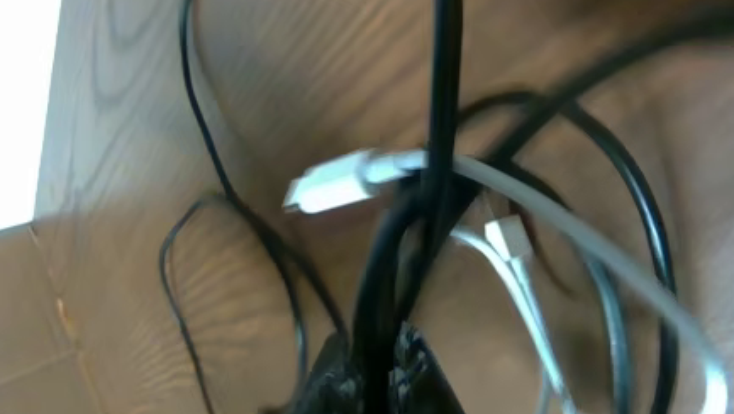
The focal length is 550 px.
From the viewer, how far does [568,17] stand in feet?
0.512

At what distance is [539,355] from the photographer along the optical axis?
198mm

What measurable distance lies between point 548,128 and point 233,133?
0.197m

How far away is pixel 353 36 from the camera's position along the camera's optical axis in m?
0.221

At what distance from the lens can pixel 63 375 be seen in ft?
2.723

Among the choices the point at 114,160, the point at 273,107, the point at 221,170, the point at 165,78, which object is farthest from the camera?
the point at 114,160

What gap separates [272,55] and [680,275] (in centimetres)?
19.8

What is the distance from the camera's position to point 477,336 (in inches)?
8.57

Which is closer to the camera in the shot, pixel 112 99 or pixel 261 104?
pixel 261 104

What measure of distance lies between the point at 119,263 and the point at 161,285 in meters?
0.110

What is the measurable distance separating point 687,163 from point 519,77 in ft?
0.179

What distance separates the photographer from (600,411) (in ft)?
0.610

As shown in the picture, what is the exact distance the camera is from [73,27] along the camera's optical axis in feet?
1.537

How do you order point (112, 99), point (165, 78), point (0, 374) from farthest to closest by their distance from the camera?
point (0, 374) > point (112, 99) > point (165, 78)

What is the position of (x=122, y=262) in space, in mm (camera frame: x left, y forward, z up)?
(243, 545, -55)

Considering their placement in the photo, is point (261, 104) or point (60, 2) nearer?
point (261, 104)

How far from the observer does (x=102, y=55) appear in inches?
17.09

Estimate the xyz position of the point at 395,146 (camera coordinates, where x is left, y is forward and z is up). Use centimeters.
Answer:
(-1.1, 22.1, 2.4)

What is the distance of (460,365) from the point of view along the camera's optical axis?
0.753ft

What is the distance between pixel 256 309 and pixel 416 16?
224 millimetres

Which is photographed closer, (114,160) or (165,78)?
(165,78)

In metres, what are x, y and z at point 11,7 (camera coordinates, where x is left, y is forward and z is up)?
(0.308, 0.461, 0.172)

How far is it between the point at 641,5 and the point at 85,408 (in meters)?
0.918
